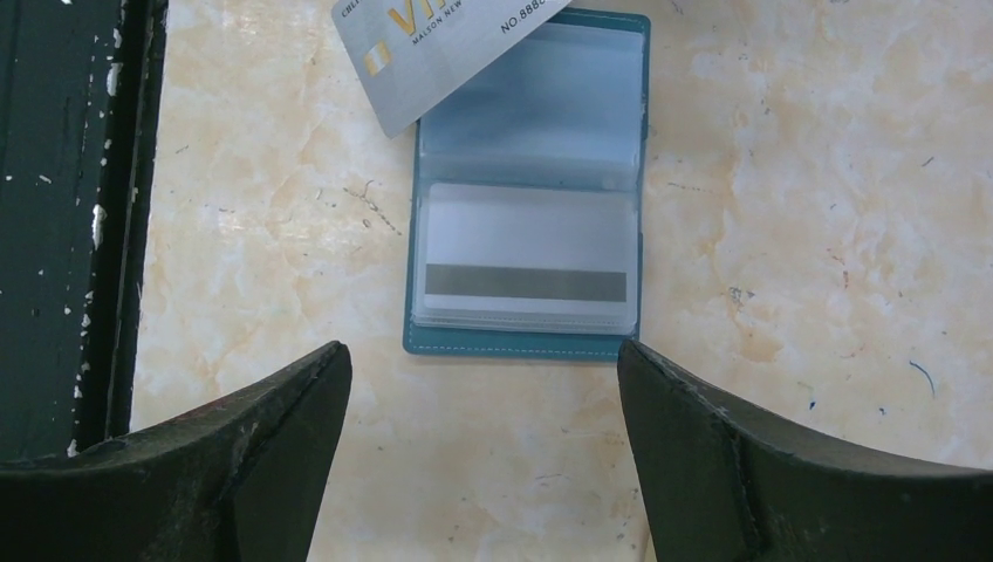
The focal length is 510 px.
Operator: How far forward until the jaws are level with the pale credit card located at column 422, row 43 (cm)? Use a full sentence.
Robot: Along where the gripper points, the separation between its tips and the pale credit card located at column 422, row 43 is 9.1 cm.
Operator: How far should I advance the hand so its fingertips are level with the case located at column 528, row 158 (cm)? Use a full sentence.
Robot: Depth-wise, along the approach, the case located at column 528, row 158 lies in front of the fingers by 10.2 cm.
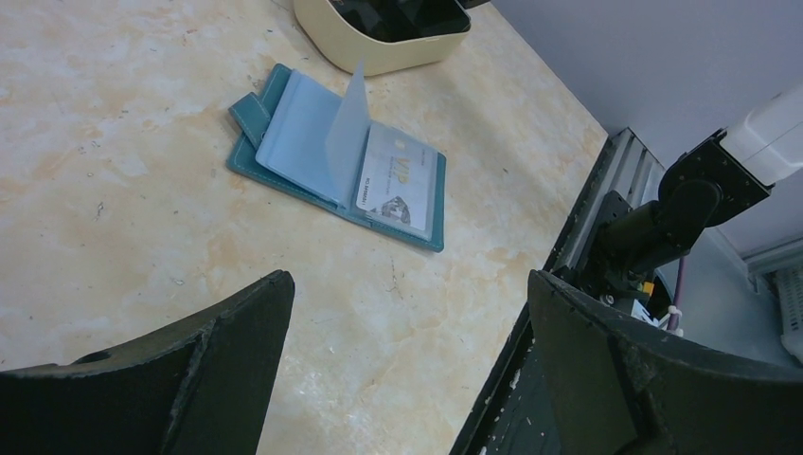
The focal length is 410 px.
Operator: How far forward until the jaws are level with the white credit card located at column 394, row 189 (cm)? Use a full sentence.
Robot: Along where the gripper points, the separation between its tips and the white credit card located at column 394, row 189 is 13.7 cm.
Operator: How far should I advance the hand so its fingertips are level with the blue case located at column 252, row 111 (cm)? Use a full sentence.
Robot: Depth-wise, along the approach, the blue case located at column 252, row 111 lies in front of the fingers by 14.5 cm.
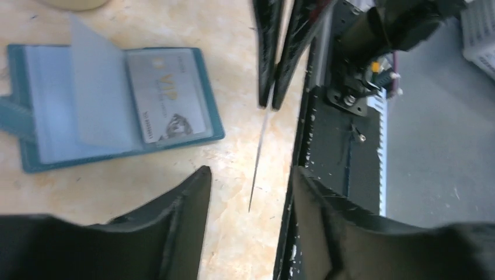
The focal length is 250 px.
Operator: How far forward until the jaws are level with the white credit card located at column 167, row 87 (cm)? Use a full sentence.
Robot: Along where the gripper points, the separation between its tips and the white credit card located at column 167, row 87 is 10.8 cm.
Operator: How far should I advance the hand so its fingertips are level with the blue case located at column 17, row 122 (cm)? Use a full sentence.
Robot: Depth-wise, along the approach, the blue case located at column 17, row 122 lies in front of the fingers by 4.3 cm.
